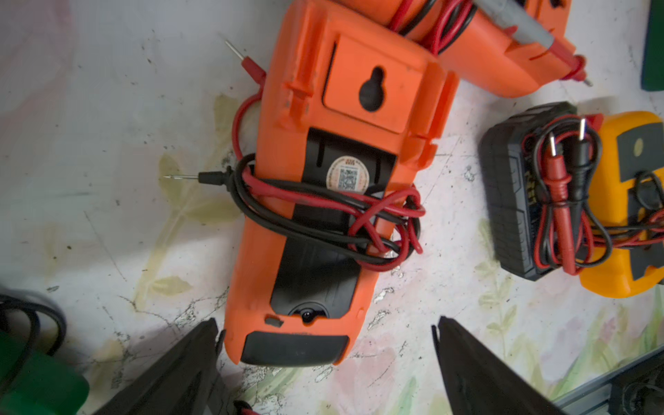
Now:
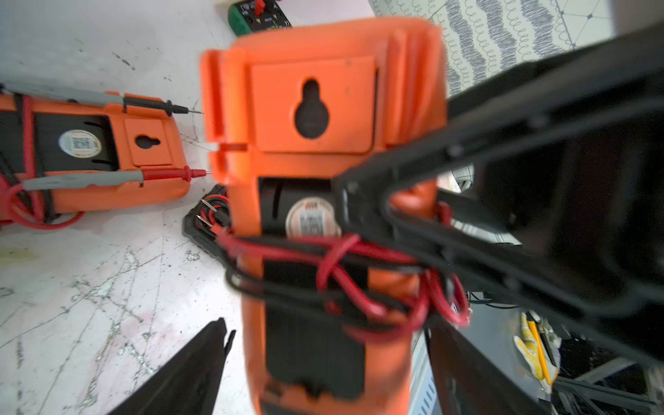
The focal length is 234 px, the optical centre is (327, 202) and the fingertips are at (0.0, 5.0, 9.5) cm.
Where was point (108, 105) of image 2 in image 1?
out of view
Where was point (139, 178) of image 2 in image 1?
[546, 46]
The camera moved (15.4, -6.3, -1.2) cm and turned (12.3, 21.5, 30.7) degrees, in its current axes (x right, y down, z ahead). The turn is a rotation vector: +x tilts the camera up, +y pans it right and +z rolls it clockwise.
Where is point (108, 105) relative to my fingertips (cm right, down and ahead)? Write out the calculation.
Same point in image 1: out of view, so can't triangulate
Depth by eye ≈ 17.7 cm
Right of the camera ≈ -16.7 cm
Down from the camera ≈ -6.9 cm
Offset = (right, down, depth) − fingertips = (-16.7, -6.9, 17.7) − (0.0, 5.0, 9.5) = (-16.7, -11.9, 8.2) cm
Between the fingers? no
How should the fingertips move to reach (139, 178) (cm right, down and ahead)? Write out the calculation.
Same point in image 1: (546, 46)
Lens distortion: small
With the camera's turn undone = (546, 46) rotated by (-12.3, -21.5, -30.7) degrees = (344, 82)
Shift in x = 344 − 139 = 205 px
Pixels from centre = 344 − 327 = 17 px
Depth = (focal length × move right − pixels from centre × move ahead) ÷ shift = (234 × 15.4 − 17 × (-1.2)) ÷ 205 = (3603.6 − (-20.4)) ÷ 205 = 3624 ÷ 205 = 17.7 cm
Right of the camera ≈ -14.3 cm
Down from the camera ≈ -1.6 cm
Offset = (right, down, depth) − fingertips = (-14.3, -1.6, 17.7) − (0.0, 5.0, 9.5) = (-14.3, -6.6, 8.2) cm
Between the fingers? no
